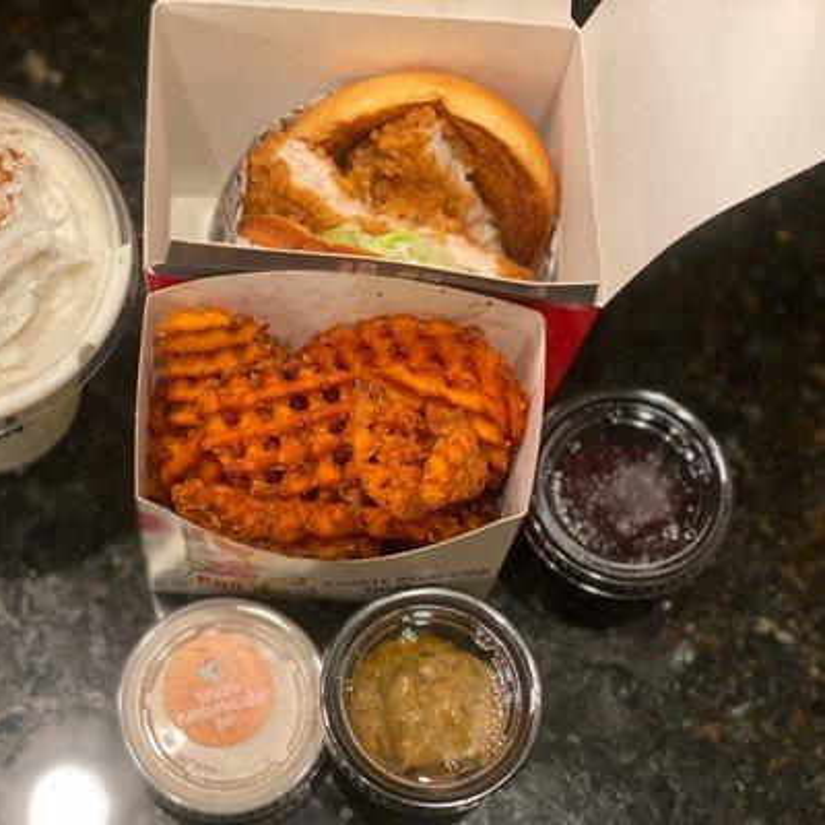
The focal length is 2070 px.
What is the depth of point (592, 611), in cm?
63.8
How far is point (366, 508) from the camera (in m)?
0.566
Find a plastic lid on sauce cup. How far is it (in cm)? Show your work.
Position in the image: (467, 640)
Opposite edges: (430, 588), (438, 813)
Apparent span = √((438 − 430)² + (813 − 588)²) = 225 px
Physical span ≈ 6.3 cm
Depth = focal length × physical span ÷ apparent span = 2070 × 6.3 ÷ 225 = 58.0 cm
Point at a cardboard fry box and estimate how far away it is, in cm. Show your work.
Position in the image: (295, 326)
Opposite edges: (143, 545), (543, 322)
Apparent span = √((543 − 143)² + (545 − 322)²) = 458 px
Physical span ≈ 13.0 cm
Depth = focal length × physical span ÷ apparent span = 2070 × 13.0 ÷ 458 = 58.8 cm
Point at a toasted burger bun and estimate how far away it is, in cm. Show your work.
Position in the image: (382, 104)
Opposite edges: (250, 153), (551, 170)
Apparent span = √((551 − 250)² + (170 − 153)²) = 301 px
Physical span ≈ 9.1 cm
Depth = focal length × physical span ÷ apparent span = 2070 × 9.1 ÷ 301 = 62.6 cm
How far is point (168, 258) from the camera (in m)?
0.575
